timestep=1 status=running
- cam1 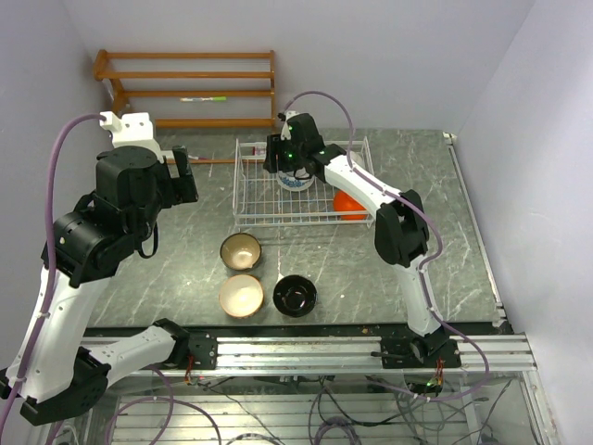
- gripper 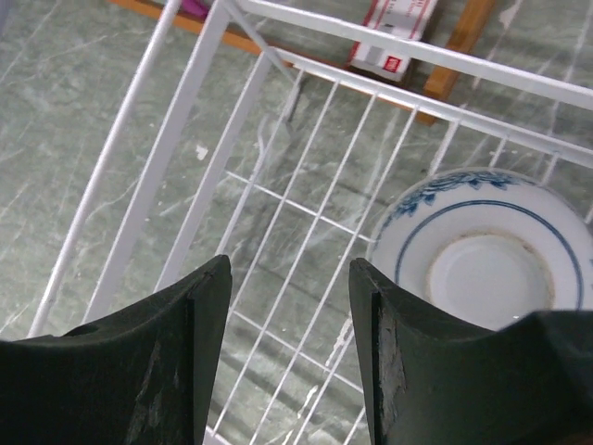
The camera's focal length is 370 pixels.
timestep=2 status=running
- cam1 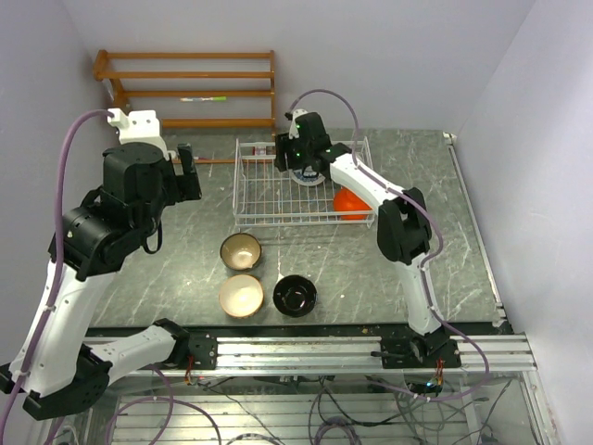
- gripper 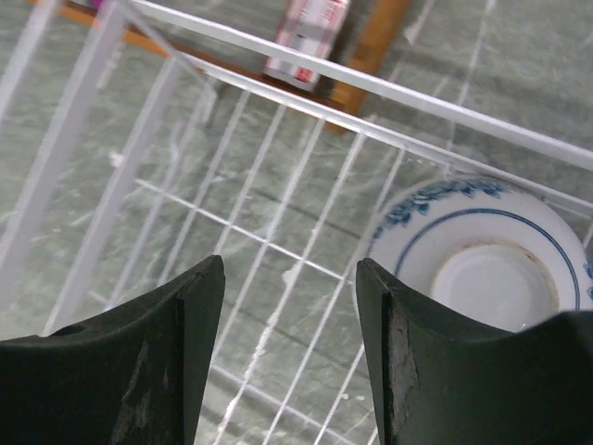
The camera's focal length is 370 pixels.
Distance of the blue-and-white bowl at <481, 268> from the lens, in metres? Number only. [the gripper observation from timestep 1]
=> 0.170
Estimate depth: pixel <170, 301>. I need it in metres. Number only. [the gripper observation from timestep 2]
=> 0.095
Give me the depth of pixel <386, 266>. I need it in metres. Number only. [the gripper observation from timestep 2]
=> 0.169
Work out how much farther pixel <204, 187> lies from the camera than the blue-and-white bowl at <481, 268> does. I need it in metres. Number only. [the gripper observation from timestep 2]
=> 0.140
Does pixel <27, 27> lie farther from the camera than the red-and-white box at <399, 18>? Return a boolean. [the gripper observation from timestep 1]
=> true
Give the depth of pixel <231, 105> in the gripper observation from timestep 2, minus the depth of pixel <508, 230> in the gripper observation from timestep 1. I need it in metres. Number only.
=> 0.121
